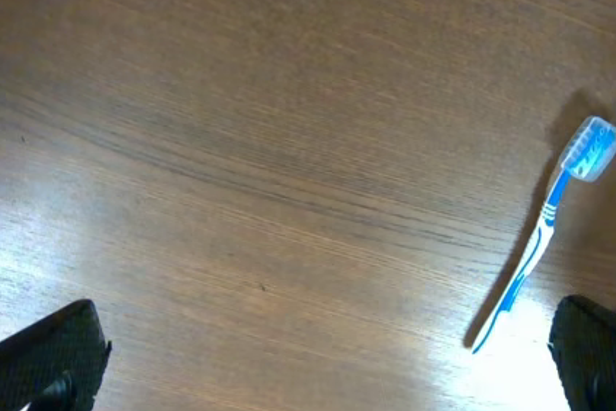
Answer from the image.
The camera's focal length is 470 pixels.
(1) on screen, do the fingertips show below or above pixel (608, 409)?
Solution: In the 2D image, the fingertips are above pixel (608, 409).
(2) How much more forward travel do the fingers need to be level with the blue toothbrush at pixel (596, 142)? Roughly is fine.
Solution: 0.18 m along the approach axis.
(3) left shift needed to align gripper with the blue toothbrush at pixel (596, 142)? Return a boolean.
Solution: false
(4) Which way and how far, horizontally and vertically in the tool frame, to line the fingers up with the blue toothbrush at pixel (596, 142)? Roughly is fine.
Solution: You'd move 0.15 m right and 0.04 m down.
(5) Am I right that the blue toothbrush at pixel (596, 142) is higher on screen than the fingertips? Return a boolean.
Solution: True.
